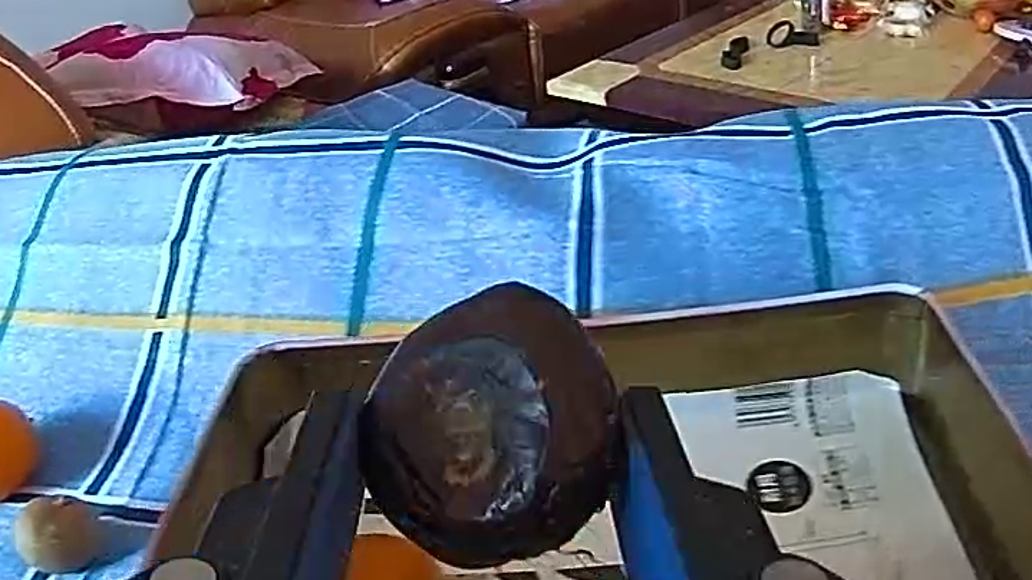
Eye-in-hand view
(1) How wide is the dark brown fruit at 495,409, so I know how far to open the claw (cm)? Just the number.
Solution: 3.5
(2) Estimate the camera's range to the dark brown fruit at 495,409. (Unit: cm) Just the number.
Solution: 10.9
